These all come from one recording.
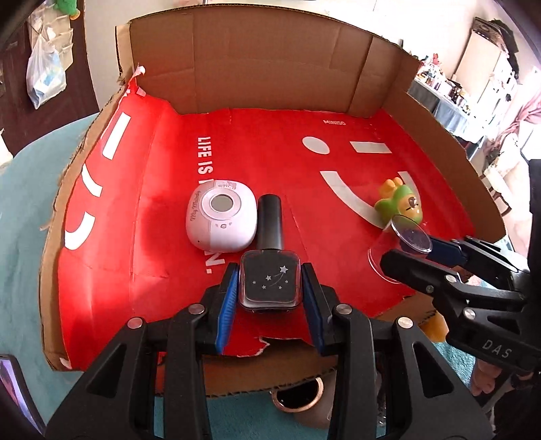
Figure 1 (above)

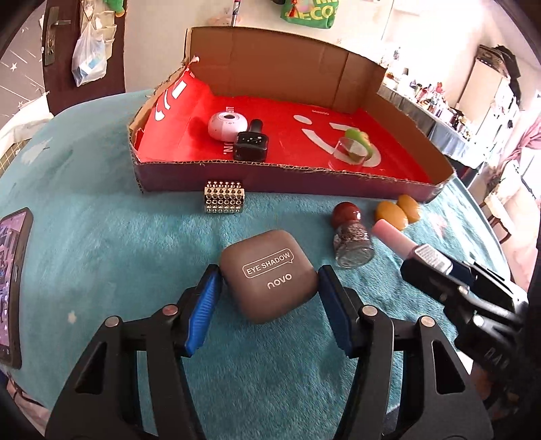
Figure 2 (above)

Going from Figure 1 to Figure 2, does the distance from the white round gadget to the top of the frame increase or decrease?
Decrease.
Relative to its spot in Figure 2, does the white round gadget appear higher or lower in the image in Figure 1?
Lower.
